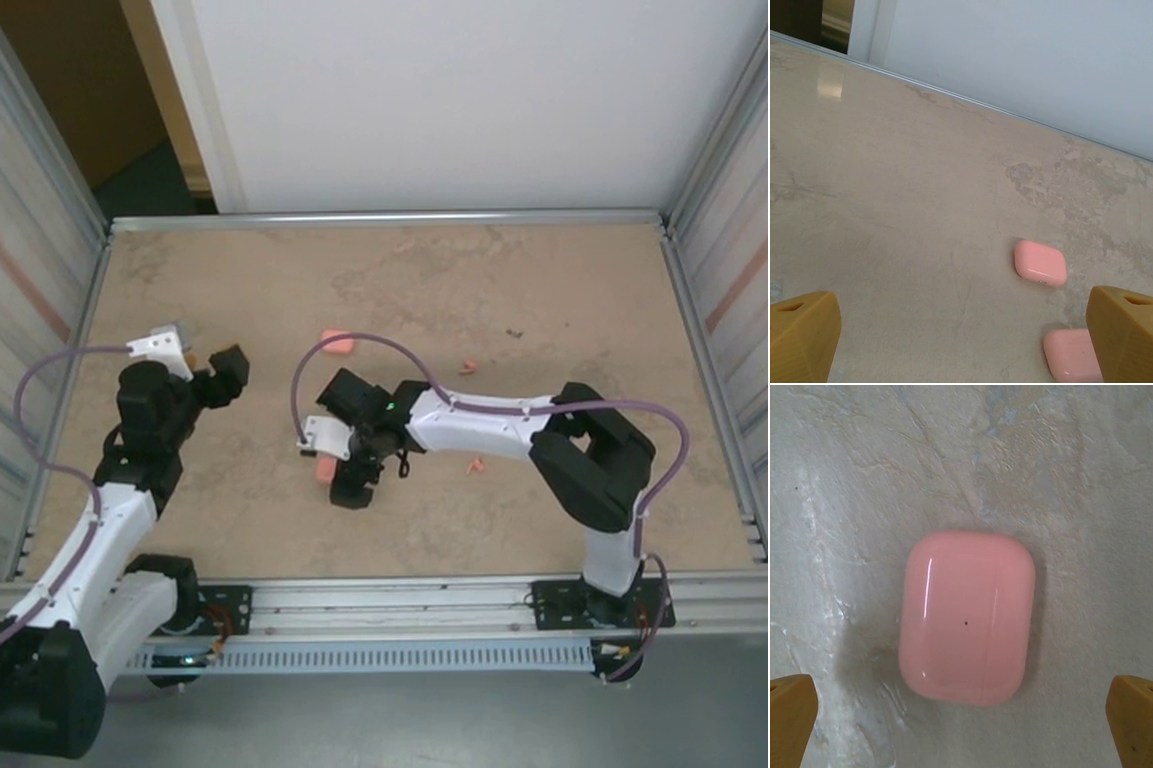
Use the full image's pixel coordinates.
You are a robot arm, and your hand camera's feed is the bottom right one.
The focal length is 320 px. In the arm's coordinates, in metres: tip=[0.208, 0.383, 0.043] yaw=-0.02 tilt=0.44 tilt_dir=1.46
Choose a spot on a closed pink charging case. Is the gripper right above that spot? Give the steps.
Closed pink charging case: at (967, 617)
Spot straight below the gripper: (959, 675)
Error right in the picture ≈ 0.003 m
Error up in the picture ≈ 0.020 m
Picture right, in the arm's axes = (cos(yaw), sin(yaw)) = (cos(-0.02), sin(-0.02)) = (1.000, -0.020)
Picture up, in the arm's axes = (-sin(yaw), cos(yaw)) = (0.020, 1.000)
Move = error right · picture right + error up · picture up = 0.003 · (1.000, -0.020) + 0.020 · (0.020, 1.000) = (0.003, 0.020) m
Target = tip + move = (0.208, 0.383) + (0.003, 0.020) = (0.211, 0.403) m
Distance to move = √(0.003² + 0.020²) = 0.02022 m
Lined up (within 0.02 m)? 0.02022 ≥ 0.02, so no
